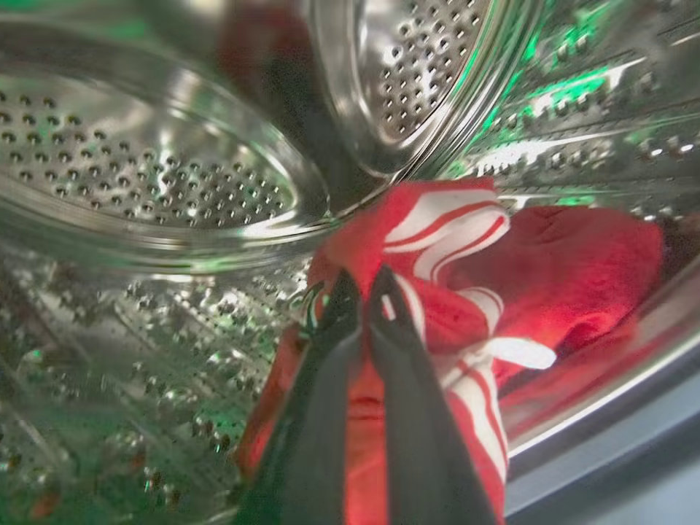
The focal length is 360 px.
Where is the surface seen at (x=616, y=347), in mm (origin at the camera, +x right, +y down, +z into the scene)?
(133, 43, 170)

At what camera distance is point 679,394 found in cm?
14.0

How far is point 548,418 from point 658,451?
45 mm

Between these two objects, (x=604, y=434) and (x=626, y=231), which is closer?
(x=604, y=434)

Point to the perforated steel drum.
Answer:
(115, 168)

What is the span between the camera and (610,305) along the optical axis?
182mm

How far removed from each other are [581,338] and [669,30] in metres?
0.21

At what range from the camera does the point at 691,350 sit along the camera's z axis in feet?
0.46

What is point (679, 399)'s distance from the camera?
0.14 meters

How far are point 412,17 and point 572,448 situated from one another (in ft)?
1.12

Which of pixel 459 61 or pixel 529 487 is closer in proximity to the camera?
pixel 529 487

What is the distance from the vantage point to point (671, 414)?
13.9 centimetres

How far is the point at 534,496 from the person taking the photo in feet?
0.51

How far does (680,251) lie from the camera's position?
6.77 inches

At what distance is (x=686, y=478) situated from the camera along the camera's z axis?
0.13 meters

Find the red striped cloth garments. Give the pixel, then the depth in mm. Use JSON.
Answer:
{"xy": [552, 270], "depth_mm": 203}

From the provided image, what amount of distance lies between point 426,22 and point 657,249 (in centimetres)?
26.5

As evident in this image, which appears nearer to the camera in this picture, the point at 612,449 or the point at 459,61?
the point at 612,449

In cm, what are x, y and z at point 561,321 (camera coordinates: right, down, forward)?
(11.3, 3.2, 18.4)
